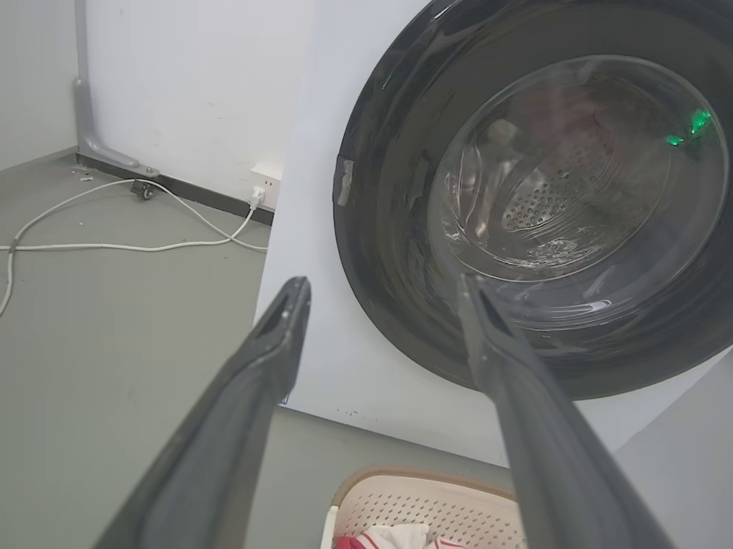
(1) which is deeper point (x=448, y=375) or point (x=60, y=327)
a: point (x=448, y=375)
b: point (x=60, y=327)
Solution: b
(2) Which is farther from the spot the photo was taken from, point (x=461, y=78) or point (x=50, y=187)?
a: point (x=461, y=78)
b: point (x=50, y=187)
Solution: b
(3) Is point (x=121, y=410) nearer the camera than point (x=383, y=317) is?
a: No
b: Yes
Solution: a
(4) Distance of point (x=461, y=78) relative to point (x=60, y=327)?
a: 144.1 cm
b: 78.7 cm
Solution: b
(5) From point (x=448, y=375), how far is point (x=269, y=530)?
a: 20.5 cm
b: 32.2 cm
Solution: b
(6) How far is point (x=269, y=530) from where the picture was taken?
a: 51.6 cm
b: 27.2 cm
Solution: a
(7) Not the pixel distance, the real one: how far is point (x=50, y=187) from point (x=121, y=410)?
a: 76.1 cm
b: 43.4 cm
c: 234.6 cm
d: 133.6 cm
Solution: a
